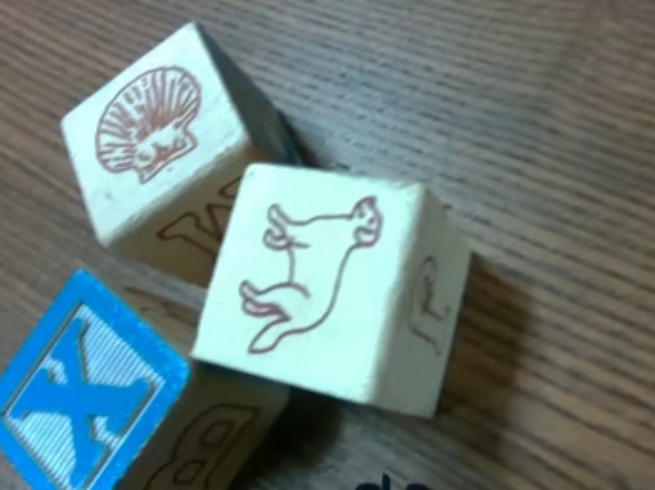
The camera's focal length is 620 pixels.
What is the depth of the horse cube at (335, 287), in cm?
8.4
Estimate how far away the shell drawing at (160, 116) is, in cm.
10.6
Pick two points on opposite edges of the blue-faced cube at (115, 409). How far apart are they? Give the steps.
Actual size ≈ 4.0 cm
Endpoints: (24, 345), (225, 487)
Size in pixels = √((225 - 24)² + (487 - 345)²) = 246 px
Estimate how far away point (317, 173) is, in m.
0.088
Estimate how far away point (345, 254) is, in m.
0.083
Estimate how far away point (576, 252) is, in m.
0.104
